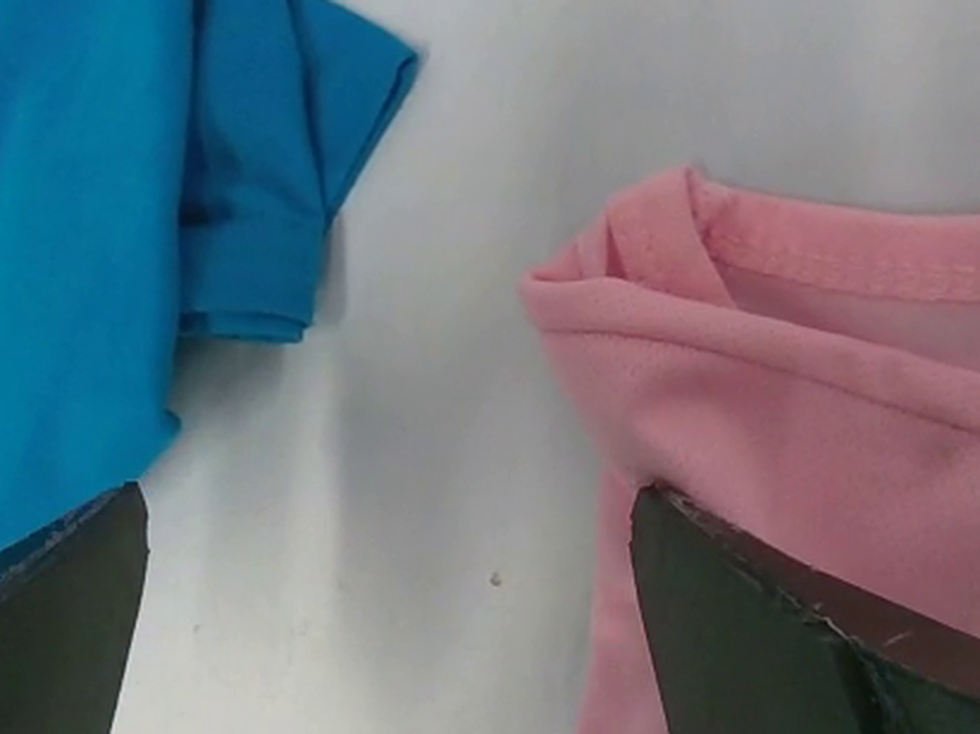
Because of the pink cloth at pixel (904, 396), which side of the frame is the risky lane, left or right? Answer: right
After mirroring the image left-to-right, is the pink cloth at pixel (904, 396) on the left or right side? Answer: left
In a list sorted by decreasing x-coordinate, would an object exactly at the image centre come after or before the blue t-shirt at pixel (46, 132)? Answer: before
